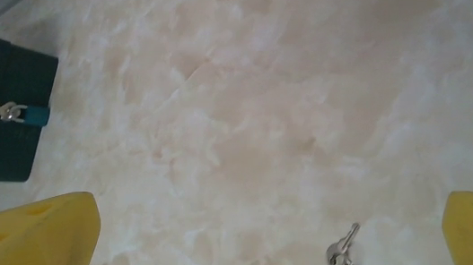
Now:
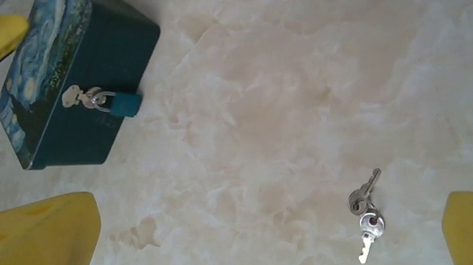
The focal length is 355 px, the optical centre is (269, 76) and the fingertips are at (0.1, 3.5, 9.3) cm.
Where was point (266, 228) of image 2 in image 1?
out of view
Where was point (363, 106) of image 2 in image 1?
[346, 158]
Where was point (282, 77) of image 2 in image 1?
[269, 122]
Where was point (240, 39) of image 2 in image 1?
[230, 81]
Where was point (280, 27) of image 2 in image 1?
[270, 72]
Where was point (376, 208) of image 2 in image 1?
[353, 263]
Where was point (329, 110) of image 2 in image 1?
[313, 160]
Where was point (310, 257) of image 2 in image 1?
out of view
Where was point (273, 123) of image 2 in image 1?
[257, 167]
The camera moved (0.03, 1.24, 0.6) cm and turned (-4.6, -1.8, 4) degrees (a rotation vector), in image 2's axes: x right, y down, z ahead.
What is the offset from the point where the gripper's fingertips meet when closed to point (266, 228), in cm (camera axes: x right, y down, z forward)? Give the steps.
Match in image 1: out of view, so can't triangulate
Depth by eye ≈ 25.1 cm
Right of the camera ≈ -0.2 cm
Down from the camera ≈ 10.9 cm
Offset = (right, down, depth) - fingertips = (-0.2, 10.9, 25.1) - (0.1, 3.5, 9.3) = (-0.3, 7.4, 15.8) cm
Between the fingers? no
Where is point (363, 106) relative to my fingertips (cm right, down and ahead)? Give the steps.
Match in image 1: (346, 158)
Lens distortion: small, but the parallax is too slight for a reliable depth
Depth by eye ≈ 22.3 cm
Right of the camera = (x - centre x) * depth / focal length = (363 - 269) * 22.3 / 355 = 5.9 cm
Down from the camera = (y - centre y) * depth / focal length = (106 - 76) * 22.3 / 355 = 1.9 cm
Offset = (right, down, depth) - fingertips = (5.9, 1.9, 22.3) - (0.1, 3.5, 9.3) = (5.8, -1.6, 13.0) cm
Between the fingers? no
